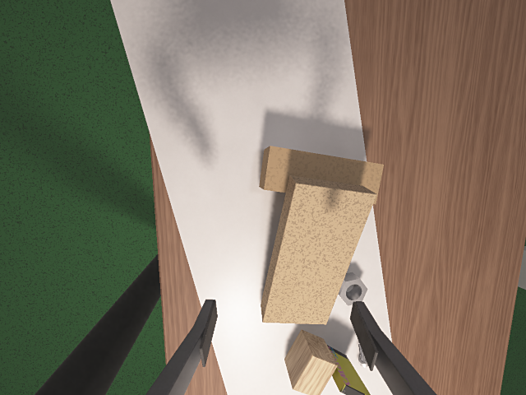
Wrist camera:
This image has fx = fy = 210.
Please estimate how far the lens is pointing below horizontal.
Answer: 79 deg
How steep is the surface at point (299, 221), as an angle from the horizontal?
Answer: 15 deg
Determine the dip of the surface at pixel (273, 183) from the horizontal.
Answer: 0 deg
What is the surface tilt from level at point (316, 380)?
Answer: 0 deg
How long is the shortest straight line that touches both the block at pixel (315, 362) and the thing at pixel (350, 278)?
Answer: 5.9 centimeters
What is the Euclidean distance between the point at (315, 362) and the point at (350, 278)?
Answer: 10.1 centimeters
